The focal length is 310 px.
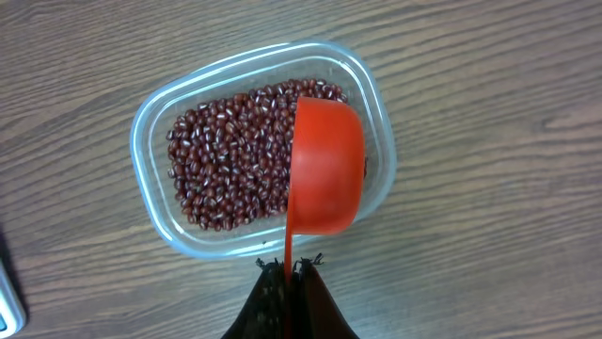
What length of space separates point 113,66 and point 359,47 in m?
0.21

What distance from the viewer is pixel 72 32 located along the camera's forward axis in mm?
261

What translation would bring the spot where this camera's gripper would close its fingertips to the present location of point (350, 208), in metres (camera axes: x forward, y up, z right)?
(0.010, 0.021, 0.018)

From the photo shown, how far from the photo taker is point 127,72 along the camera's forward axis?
260 millimetres

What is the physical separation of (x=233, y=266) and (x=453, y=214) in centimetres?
19.1

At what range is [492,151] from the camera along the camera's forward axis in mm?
250

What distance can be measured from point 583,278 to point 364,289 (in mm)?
180

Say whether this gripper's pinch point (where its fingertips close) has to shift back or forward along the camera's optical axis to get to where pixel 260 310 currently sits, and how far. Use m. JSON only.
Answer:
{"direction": "back", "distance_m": 0.031}

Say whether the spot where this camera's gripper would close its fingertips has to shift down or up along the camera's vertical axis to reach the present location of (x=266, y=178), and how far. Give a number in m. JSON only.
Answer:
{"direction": "up", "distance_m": 0.027}

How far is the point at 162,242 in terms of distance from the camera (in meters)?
0.27

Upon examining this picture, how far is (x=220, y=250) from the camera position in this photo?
19.0cm

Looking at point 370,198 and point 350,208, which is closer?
point 350,208

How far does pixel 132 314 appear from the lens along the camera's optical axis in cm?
27.0

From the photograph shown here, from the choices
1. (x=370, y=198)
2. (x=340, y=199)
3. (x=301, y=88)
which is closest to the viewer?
(x=340, y=199)

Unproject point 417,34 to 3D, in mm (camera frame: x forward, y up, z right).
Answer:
(249, 109, 97)

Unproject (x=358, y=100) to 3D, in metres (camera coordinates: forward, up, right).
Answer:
(0.198, 0.044, 0.039)

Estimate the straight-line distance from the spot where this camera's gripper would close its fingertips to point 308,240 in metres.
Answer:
0.17

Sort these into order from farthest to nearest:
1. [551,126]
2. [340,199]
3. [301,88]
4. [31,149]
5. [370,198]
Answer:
1. [31,149]
2. [551,126]
3. [301,88]
4. [370,198]
5. [340,199]

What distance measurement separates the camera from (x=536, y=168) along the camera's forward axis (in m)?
0.25

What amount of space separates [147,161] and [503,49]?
0.929ft

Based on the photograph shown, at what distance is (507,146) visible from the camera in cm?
24.9

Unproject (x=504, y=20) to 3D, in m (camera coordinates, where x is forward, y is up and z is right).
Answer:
(0.245, 0.120, 0.167)

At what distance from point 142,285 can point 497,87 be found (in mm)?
346

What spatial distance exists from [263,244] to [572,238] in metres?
0.26

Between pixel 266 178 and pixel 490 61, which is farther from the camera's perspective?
pixel 490 61

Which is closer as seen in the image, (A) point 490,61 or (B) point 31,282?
(A) point 490,61

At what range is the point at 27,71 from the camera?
0.868 ft
